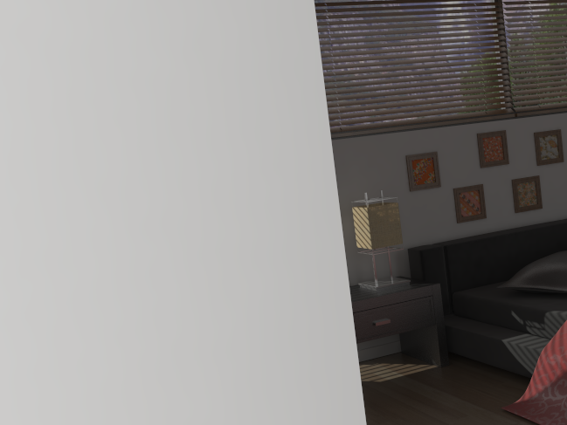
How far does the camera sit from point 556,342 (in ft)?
10.4

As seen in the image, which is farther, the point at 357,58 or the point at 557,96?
the point at 557,96

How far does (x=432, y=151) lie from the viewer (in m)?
4.30

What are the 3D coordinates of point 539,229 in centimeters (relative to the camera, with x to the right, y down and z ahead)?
(146, 9, 435)

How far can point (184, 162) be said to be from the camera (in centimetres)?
43

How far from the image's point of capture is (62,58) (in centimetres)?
41

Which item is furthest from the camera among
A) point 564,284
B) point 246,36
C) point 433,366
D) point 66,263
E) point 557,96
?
point 557,96

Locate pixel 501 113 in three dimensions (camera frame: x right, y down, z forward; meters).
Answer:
(1.37, -0.62, 4.84)

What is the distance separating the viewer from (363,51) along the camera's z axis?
445cm

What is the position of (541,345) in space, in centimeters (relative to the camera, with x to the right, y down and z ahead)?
(113, 58, 332)

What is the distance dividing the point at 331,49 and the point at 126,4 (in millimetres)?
4123

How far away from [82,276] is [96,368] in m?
0.05

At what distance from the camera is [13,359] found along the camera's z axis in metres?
0.40

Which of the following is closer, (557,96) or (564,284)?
(564,284)

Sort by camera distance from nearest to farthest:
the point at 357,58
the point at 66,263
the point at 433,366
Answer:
the point at 66,263 → the point at 433,366 → the point at 357,58

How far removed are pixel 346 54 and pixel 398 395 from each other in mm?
1966

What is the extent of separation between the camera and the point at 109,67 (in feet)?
1.36

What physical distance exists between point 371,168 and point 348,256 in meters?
0.49

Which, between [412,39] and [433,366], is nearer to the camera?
[433,366]

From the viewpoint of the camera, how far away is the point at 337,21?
14.4ft

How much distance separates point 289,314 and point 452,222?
4017 millimetres

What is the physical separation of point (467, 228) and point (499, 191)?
12.0 inches

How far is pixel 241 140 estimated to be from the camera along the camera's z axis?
0.44 meters
